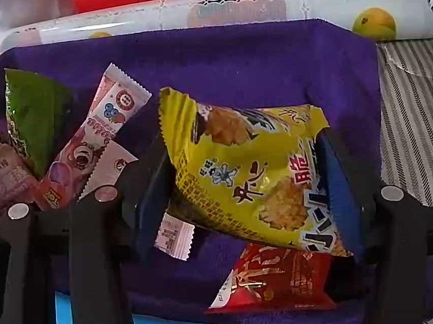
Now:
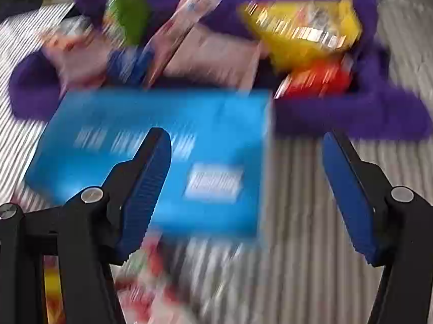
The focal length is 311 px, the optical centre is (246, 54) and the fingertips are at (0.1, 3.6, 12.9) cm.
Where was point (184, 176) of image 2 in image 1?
out of view
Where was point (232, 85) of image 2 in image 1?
[161, 251]
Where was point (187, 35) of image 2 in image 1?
[102, 155]
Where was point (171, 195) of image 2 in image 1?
out of view
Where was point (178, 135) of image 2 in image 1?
out of view
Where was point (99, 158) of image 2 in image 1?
out of view
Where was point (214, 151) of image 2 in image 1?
out of view
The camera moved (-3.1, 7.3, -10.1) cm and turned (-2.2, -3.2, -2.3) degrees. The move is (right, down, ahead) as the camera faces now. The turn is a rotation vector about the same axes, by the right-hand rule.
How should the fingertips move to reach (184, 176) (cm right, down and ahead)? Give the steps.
In image 1: out of view, so can't triangulate
Depth by eye ≈ 14.7 cm
Right of the camera ≈ -3.1 cm
Down from the camera ≈ 6.2 cm
Offset = (right, down, depth) − fingertips = (-3.1, 6.2, 14.7) − (0.1, 3.6, 12.9) = (-3.2, 2.6, 1.8) cm
Between the fingers? no
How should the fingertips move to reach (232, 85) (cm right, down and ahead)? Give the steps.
In image 1: (161, 251)
Lens distortion: too large to triangulate
Depth by eye ≈ 25.4 cm
Right of the camera = (x − centre x) × depth / focal length = (232 − 246) × 25.4 / 311 = -1.1 cm
Down from the camera = (y − centre y) × depth / focal length = (85 − 54) × 25.4 / 311 = 2.5 cm
Offset = (right, down, depth) − fingertips = (-1.1, 2.5, 25.4) − (0.1, 3.6, 12.9) = (-1.2, -1.1, 12.5) cm
Between the fingers? no
